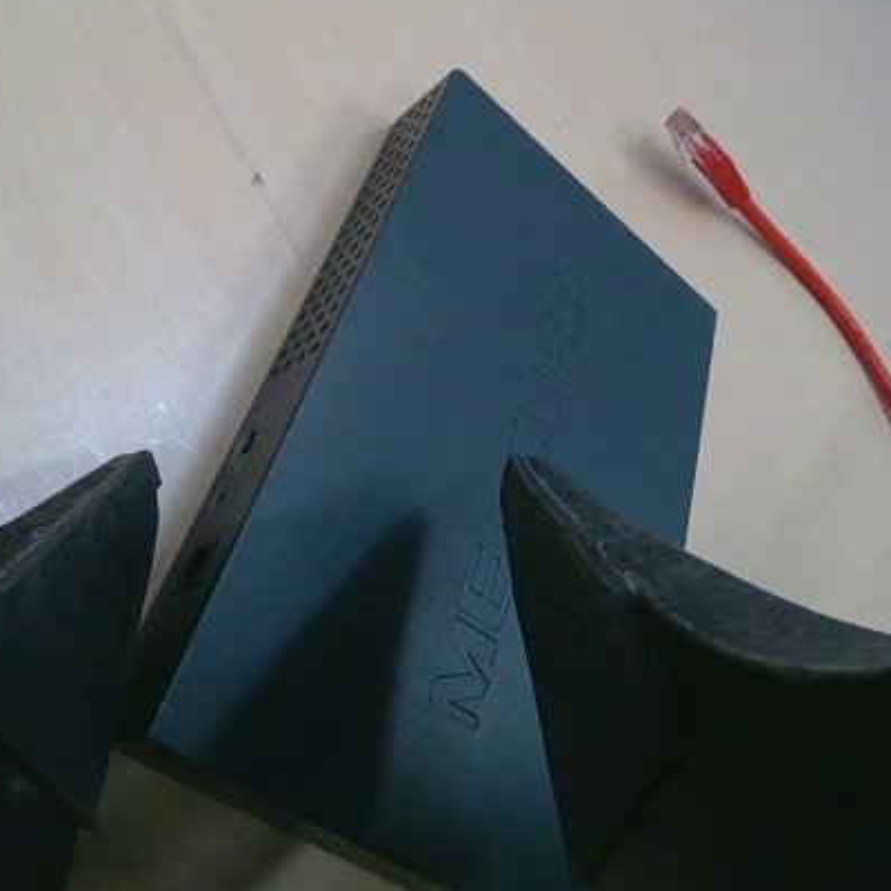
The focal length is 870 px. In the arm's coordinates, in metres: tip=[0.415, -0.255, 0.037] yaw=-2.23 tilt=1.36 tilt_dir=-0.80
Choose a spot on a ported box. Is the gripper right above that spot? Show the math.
Ported box: pixel (329, 676)
Going straight down, the gripper lands at: (329, 471)
Offset right in the image ≈ 0.002 m
Offset up in the image ≈ -0.033 m
Image right, in the arm's axes = (cos(yaw), sin(yaw)) = (cos(-2.23), sin(-2.23)) = (-0.612, -0.790)
Image up, in the arm's axes = (-sin(yaw), cos(yaw)) = (0.790, -0.612)
Move = offset right * image right + offset up * image up = 0.002 * (-0.612, -0.790) + (-0.033) * (0.790, -0.612) = (-0.027, 0.019) m
New position = tip + move = (0.415, -0.255) + (-0.027, 0.019) = (0.388, -0.236) m
Length of the move = sqrt((-0.027)^2 + 0.019^2) = 0.033 m
Lined up (within 0.02 m)? 0.033 >= 0.02, so no
